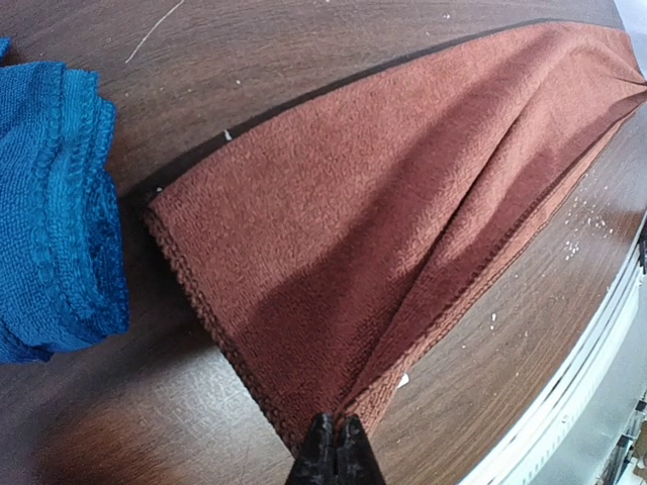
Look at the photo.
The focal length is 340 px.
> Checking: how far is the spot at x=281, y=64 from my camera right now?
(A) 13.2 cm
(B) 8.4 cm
A
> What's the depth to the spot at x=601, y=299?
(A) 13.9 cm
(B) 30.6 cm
B
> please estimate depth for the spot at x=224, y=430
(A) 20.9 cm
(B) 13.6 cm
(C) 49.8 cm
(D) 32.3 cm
B
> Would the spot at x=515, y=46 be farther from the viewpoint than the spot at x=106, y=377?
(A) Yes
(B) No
A
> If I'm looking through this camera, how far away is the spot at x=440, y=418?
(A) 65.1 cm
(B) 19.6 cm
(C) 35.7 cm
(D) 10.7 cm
B
